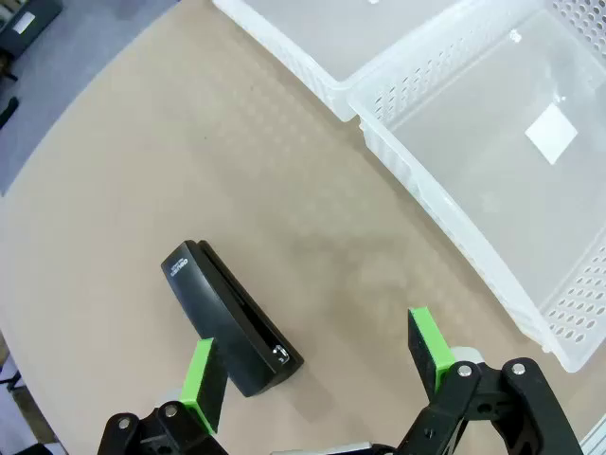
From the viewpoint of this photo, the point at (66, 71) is 55.3 inches away.
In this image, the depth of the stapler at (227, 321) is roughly 8.0 inches.
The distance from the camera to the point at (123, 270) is 10.6 inches.
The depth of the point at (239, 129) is 10.5 inches.
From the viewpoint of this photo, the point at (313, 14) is 10.6 inches away.
